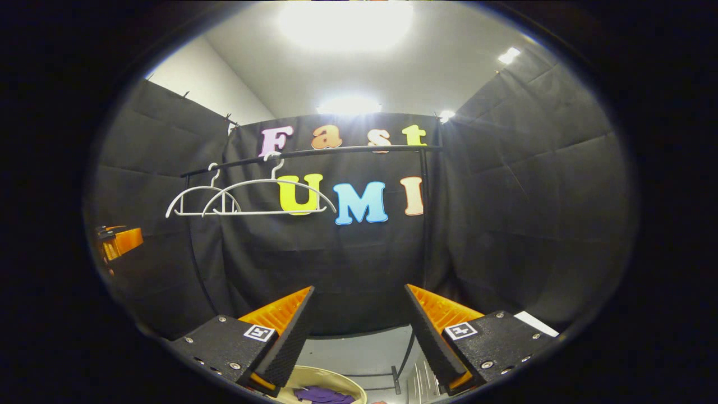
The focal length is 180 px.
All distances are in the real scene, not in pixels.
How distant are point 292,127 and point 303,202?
26.85 inches

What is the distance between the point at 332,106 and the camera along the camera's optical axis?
246.3cm

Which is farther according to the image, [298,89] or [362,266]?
[298,89]

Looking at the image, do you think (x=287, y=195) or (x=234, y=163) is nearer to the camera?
(x=234, y=163)

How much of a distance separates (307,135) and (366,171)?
0.534 metres

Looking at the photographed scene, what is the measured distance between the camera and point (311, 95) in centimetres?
210.7

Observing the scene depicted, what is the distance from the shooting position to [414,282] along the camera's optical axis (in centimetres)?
110.2

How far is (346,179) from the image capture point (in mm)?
1179

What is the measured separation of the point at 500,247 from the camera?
0.603m

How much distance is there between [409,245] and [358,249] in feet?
1.109

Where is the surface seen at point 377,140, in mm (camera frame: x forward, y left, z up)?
(1231, -125, 542)

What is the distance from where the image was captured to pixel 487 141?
702 millimetres

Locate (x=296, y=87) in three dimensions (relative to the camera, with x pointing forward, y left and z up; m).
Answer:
(1.866, 0.882, 1.870)

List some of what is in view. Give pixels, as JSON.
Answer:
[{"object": "round cream hamper", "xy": [347, 384]}]

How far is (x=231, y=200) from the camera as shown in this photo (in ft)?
3.378

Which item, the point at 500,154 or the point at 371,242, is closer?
the point at 500,154

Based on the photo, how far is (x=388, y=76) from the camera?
69.43 inches

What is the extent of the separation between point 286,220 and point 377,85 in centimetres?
231.5
